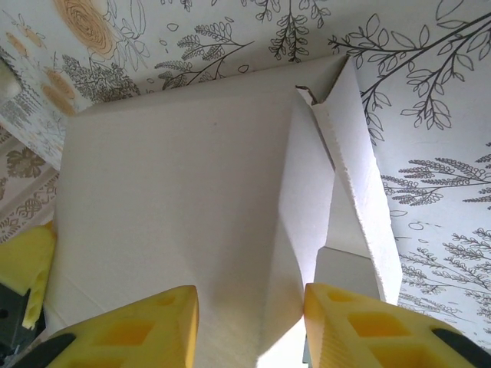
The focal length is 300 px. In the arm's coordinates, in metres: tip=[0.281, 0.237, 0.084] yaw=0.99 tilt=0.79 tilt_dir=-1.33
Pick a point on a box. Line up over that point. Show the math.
Box: pixel (176, 199)
Going straight down, the gripper lands at: (257, 288)
Error right in the image ≈ -0.050 m
Error up in the image ≈ -0.011 m (as if seen from straight overhead; perspective puts the point's pixel above the landing spot)
Image right, in the arm's axes = (cos(yaw), sin(yaw)) = (cos(0.99), sin(0.99)) = (0.549, 0.836)
Image up, in the arm's axes = (-sin(yaw), cos(yaw)) = (-0.836, 0.549)
Move = error right × image right + error up × image up = -0.050 × (0.549, 0.836) + (-0.011) × (-0.836, 0.549) = (-0.018, -0.048) m
Target = tip + move = (0.281, 0.237) + (-0.018, -0.048) = (0.263, 0.189) m
Length of the move = √((-0.018)² + (-0.048)²) = 0.051 m
Lined up already (within 0.02 m)? 0.051 ≥ 0.02, so no
